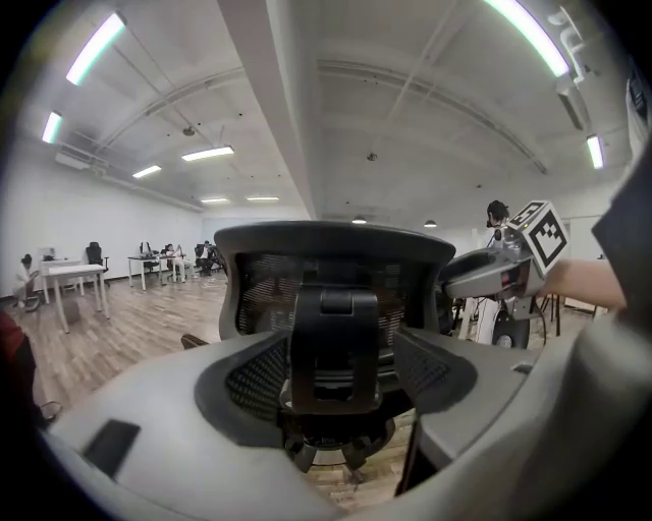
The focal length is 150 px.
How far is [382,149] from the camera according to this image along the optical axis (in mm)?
2883

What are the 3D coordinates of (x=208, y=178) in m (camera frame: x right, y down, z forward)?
(-4.278, -2.719, 4.094)

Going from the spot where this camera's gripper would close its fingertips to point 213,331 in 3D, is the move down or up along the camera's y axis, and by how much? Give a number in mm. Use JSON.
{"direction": "down", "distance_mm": 889}

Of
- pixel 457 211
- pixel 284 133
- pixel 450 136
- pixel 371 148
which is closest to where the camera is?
pixel 284 133

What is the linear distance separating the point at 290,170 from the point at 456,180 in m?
4.67

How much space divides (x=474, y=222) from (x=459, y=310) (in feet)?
19.43

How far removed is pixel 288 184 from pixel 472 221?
286.09 inches

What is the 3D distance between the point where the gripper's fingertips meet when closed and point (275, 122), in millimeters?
1507

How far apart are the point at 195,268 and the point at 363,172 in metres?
6.30

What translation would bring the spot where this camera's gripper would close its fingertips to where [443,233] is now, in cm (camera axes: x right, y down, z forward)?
(461.4, -103.9, 542.9)

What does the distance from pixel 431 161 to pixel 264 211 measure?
5628 mm

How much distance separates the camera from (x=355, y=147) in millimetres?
2908

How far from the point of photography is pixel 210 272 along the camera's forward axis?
181.11 inches

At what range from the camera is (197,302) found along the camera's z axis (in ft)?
7.45

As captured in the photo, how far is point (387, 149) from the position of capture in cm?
286.2

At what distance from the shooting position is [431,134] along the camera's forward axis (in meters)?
2.16

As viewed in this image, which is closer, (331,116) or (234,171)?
(331,116)

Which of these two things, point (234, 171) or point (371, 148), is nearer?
point (371, 148)

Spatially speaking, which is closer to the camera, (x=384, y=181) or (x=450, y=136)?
(x=450, y=136)

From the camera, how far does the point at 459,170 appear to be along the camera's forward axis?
2.99 metres

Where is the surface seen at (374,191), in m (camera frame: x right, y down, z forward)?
(1.459, -2.283, 5.008)

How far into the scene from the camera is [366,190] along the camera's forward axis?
16.376 ft

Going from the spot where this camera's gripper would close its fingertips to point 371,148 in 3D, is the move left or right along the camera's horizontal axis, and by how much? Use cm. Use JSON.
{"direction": "right", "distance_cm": 84.2}

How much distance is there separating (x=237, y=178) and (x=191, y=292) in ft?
12.90

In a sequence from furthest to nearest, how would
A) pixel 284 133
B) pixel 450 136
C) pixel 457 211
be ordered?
pixel 457 211 > pixel 450 136 > pixel 284 133

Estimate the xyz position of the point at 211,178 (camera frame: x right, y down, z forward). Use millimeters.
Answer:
(-4184, -2727, 4149)

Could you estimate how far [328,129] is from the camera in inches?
94.99
